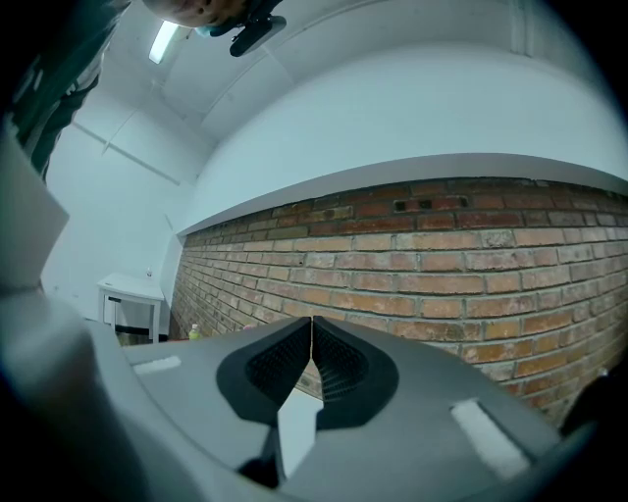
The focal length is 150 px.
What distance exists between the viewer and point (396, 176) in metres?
0.368

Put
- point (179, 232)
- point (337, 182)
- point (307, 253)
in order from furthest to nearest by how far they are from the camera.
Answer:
point (179, 232) → point (307, 253) → point (337, 182)

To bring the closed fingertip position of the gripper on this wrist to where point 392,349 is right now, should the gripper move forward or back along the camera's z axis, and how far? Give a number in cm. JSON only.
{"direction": "back", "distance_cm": 4.4}

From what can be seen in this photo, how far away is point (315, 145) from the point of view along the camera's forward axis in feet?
1.604

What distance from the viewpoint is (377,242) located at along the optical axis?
419 millimetres

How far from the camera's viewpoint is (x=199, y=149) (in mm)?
1761

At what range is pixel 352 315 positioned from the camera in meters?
0.393

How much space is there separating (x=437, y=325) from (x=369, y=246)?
0.280 m

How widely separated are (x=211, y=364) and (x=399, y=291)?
1.347ft

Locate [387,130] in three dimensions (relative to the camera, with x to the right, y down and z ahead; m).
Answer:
(0.218, -0.347, 0.348)

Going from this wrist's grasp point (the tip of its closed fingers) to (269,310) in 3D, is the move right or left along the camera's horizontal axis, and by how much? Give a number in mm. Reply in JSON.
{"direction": "left", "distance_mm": 170}

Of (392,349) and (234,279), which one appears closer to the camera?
(392,349)

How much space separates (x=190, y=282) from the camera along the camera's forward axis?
3.622 feet

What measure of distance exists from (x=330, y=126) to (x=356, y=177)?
28.6 centimetres

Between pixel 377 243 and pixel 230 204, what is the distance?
0.729m

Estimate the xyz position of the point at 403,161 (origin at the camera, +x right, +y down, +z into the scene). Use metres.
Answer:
(0.225, -0.216, 0.308)

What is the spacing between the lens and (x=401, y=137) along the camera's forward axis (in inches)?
12.49

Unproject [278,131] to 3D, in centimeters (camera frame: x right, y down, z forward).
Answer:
(-20.8, -67.2, 72.3)

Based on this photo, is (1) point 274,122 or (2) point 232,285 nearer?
(2) point 232,285

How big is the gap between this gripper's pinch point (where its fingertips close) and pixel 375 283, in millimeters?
337

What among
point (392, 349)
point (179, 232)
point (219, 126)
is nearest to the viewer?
point (392, 349)

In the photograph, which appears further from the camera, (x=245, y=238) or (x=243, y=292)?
(x=245, y=238)

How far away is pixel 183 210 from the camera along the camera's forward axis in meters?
1.669

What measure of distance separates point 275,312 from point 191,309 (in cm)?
99.2

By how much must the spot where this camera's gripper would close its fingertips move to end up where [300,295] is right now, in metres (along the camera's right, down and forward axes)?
(-0.039, 0.115, 0.392)

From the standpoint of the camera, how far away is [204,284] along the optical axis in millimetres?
922

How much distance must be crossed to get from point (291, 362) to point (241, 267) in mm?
739
